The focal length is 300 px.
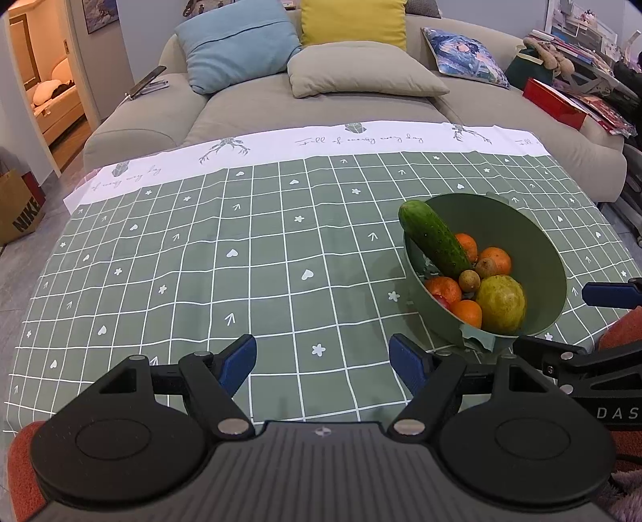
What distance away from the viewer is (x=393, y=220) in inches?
16.50

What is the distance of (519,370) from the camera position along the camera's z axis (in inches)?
3.02

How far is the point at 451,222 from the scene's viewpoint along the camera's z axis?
1.136ft

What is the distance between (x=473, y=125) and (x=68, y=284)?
0.985 metres

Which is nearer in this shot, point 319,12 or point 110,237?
point 110,237

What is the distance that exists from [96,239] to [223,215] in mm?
256

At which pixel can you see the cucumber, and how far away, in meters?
[435,237], 0.272 meters

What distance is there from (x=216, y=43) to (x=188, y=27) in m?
0.198

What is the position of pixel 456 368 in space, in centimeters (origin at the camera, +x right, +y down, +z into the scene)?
(4.4, 3.2, 8.6)

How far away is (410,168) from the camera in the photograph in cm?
51.0

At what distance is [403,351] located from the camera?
12.2cm

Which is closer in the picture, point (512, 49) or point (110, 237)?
point (110, 237)

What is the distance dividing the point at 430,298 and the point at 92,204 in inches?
26.27

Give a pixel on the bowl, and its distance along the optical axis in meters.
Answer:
[534, 241], 0.300 meters

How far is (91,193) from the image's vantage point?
524 millimetres

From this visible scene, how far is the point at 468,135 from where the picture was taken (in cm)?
61.4

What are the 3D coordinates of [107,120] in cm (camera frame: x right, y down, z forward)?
(-64.0, -43.8, 63.7)

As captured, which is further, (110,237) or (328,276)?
(110,237)

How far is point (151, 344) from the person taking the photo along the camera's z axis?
0.981 ft

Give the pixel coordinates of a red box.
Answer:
(556,102)
